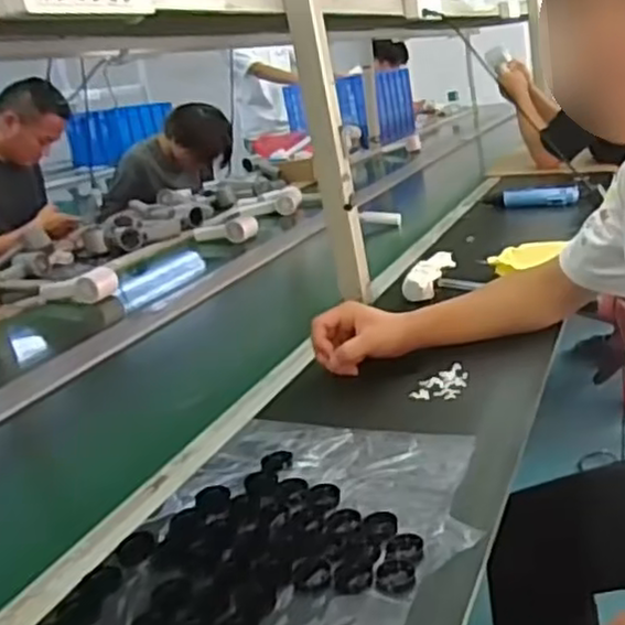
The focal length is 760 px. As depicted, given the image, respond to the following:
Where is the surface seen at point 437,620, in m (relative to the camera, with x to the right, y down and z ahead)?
(0.086, 0.209, 0.524)

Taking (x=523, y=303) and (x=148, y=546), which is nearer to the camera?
(x=148, y=546)

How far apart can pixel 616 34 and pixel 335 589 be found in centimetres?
49.5

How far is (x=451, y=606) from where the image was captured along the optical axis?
53.4 cm

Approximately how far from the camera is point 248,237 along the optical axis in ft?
5.868

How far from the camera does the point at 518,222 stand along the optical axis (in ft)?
5.346

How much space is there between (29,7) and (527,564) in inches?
36.03

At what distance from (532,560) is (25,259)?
3.944 feet

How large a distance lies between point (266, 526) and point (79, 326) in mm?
884

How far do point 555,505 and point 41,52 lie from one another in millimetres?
1213

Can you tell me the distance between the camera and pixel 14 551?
56.16 inches

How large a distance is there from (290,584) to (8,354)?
1.005 m

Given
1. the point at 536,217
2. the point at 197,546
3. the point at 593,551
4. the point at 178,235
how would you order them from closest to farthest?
the point at 197,546 < the point at 593,551 < the point at 536,217 < the point at 178,235

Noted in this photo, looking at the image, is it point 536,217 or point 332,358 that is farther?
point 536,217

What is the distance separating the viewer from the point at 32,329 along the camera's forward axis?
57.35 inches

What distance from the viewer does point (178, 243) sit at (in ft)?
6.219

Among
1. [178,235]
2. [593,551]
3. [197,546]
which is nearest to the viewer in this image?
[197,546]

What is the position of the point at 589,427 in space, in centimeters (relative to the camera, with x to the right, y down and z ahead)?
(83.0, 34.6, 221.6)

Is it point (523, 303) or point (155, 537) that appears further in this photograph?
point (523, 303)

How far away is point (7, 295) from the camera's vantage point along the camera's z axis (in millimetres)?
1460

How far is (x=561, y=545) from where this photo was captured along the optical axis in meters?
1.053

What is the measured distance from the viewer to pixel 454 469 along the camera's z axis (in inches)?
27.14

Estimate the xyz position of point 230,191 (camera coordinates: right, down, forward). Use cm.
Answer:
(-23.7, -36.7, 234.7)
